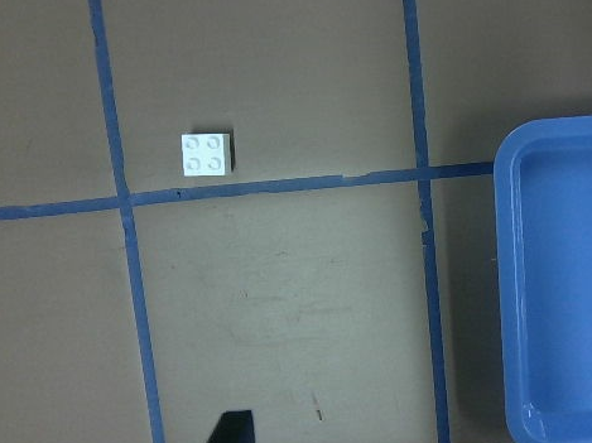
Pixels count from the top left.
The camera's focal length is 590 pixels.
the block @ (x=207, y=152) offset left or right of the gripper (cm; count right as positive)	-14.9
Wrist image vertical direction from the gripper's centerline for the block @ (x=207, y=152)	up
